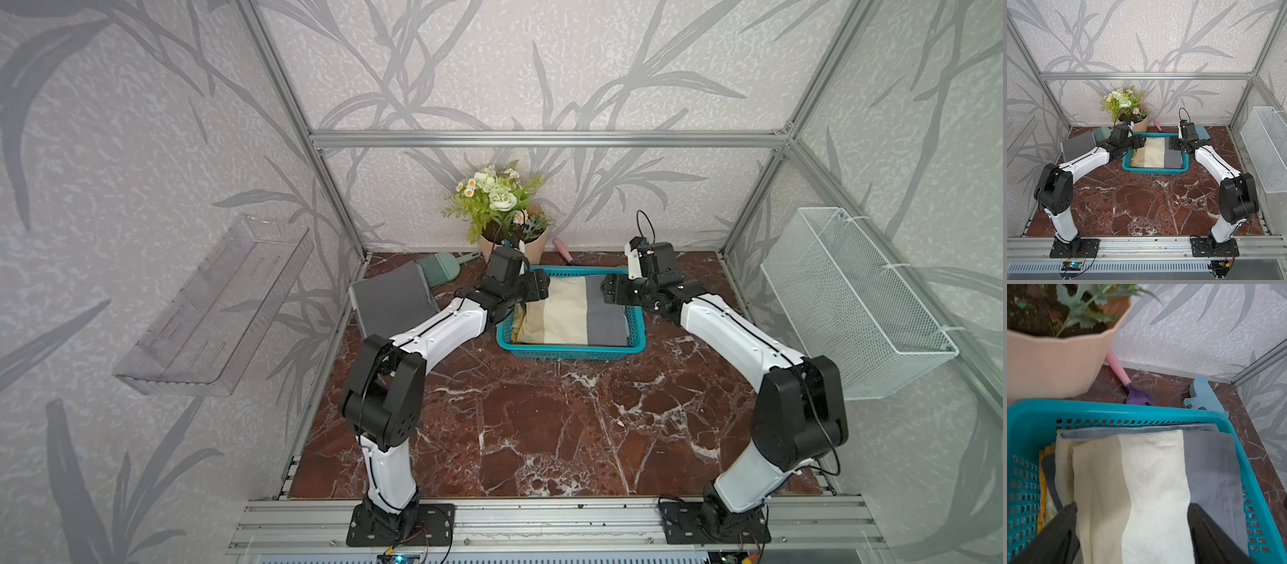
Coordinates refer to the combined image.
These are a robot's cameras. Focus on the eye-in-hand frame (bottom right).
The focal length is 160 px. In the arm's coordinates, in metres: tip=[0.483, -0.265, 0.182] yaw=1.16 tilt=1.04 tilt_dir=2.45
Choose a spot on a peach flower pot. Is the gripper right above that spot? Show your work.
Peach flower pot: pixel (1016, 364)
Spot straight below the gripper: (1081, 513)
Error right in the image: about -0.086 m
Error up in the image: about 0.087 m
Image right, in the arm's axes = (cos(yaw), sin(yaw)) = (cos(1.16), sin(1.16)) = (0.399, 0.917)
Image up, in the arm's axes = (-sin(yaw), cos(yaw)) = (-0.917, 0.399)
Move = error right * image right + error up * image up = -0.086 * (0.399, 0.917) + 0.087 * (-0.917, 0.399) = (-0.114, -0.044) m
Target = tip + move = (0.483, -0.265) + (-0.114, -0.044) = (0.369, -0.309) m
Distance to move = sqrt((-0.114)^2 + (-0.044)^2) = 0.122 m
Lined up (within 0.02 m)? 0.122 >= 0.02, so no
